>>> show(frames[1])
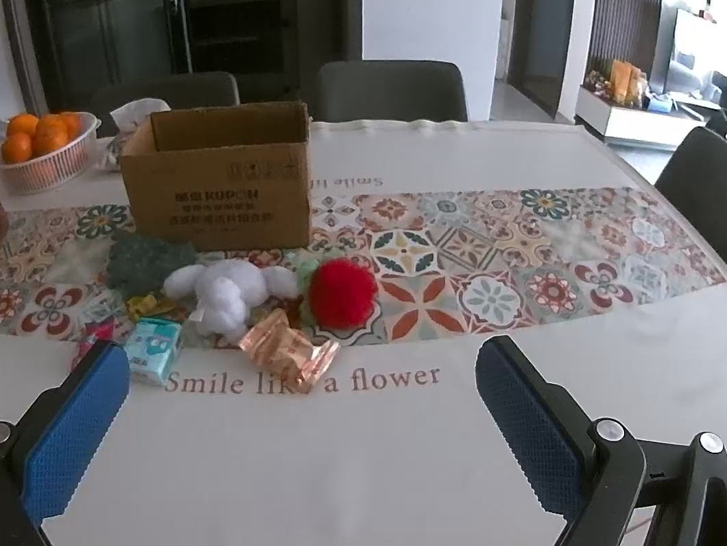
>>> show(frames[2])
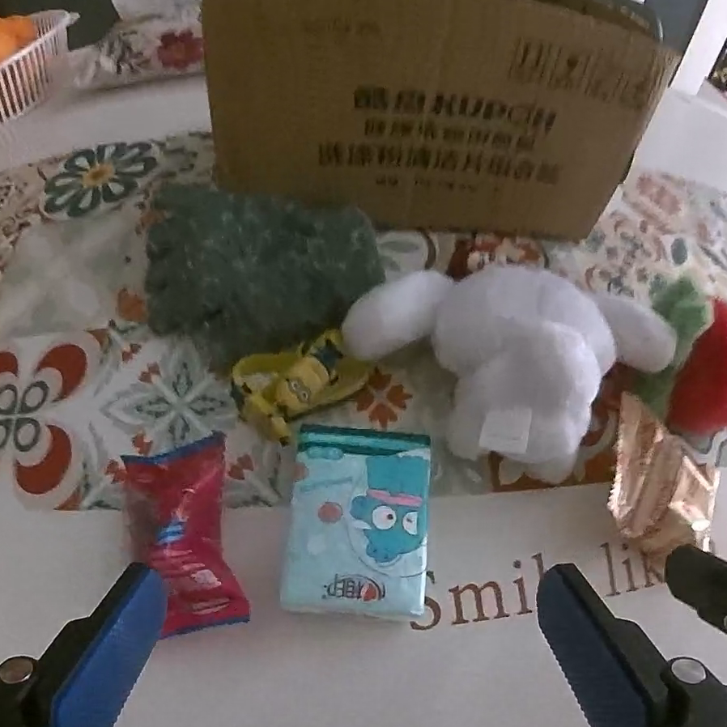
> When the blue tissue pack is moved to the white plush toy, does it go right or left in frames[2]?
right
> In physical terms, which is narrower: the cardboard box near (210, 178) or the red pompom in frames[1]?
red pompom
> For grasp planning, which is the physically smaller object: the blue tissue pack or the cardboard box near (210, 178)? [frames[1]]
blue tissue pack
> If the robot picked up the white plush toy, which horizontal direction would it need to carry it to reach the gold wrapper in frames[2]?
right
